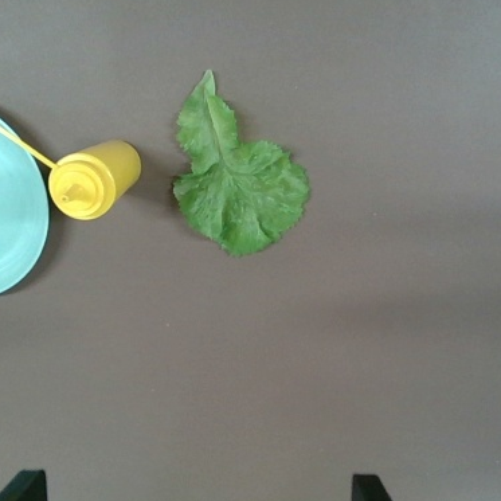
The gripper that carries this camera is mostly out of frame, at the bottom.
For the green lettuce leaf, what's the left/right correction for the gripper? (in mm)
18 millimeters right or so.
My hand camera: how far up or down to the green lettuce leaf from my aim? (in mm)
118 millimeters up relative to the gripper axis.
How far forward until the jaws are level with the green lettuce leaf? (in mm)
I'd say 353 millimeters.
